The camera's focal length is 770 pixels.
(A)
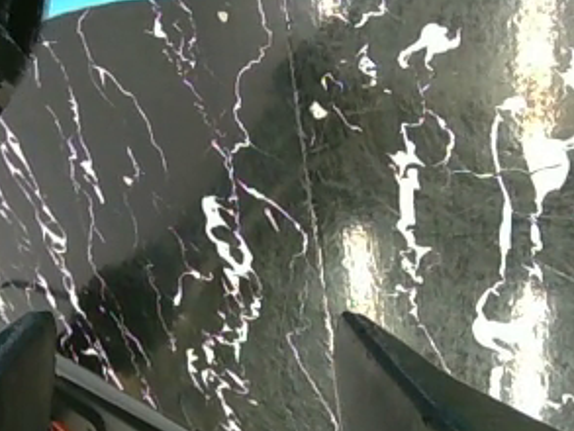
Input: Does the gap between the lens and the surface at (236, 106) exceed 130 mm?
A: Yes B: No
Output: A
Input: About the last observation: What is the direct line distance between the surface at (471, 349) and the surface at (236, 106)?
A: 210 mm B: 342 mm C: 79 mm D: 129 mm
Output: D
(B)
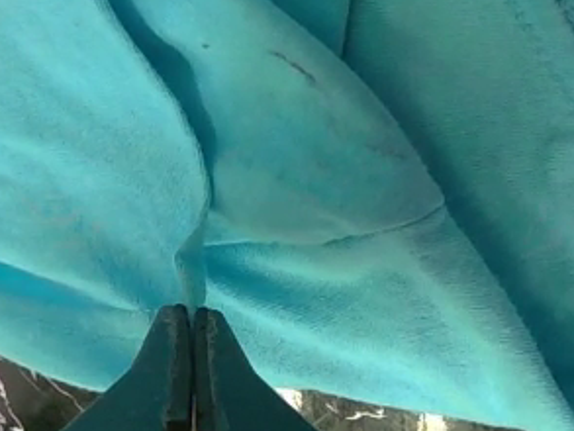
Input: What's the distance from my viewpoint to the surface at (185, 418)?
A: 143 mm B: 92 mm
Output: B
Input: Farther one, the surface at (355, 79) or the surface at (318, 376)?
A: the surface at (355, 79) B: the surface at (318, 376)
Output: B
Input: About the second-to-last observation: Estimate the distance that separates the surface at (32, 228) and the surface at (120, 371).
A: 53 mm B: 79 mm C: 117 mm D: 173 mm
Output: C
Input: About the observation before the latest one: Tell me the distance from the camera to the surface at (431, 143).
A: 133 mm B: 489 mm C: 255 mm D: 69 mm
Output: C
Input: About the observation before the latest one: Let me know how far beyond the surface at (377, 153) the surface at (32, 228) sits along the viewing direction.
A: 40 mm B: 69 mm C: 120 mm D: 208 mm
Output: D
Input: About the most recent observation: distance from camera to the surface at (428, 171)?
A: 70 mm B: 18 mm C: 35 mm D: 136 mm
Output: D
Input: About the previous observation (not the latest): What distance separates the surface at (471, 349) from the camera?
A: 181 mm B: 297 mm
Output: B
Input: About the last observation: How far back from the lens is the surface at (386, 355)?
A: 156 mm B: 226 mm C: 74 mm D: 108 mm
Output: A
